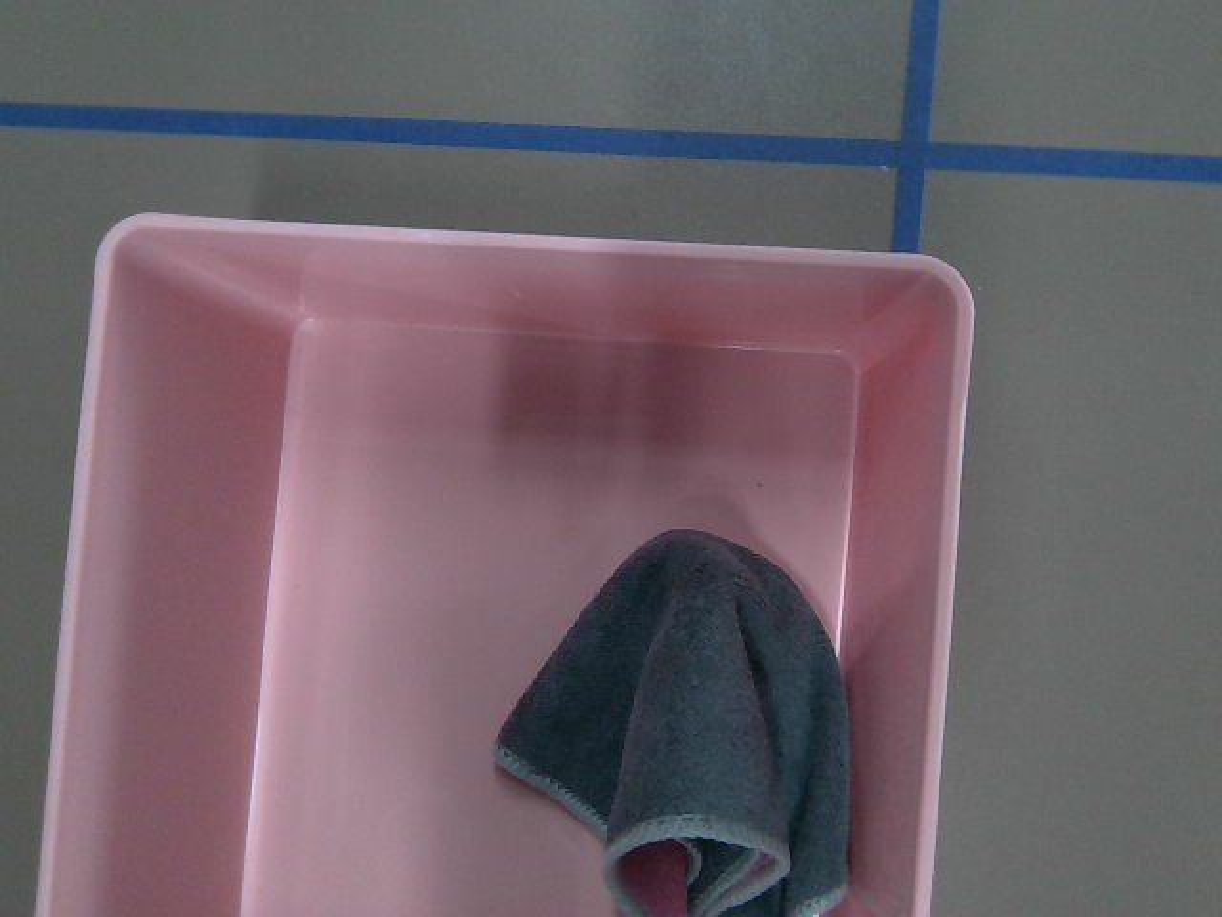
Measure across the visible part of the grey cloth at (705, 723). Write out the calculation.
Actual size ≈ 12.3 cm
Edges: (505, 723), (846, 723)
Size in pixels = 846 - 505 = 341 px
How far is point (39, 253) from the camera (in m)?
0.371
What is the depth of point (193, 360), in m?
0.294
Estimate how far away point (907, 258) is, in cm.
23.1
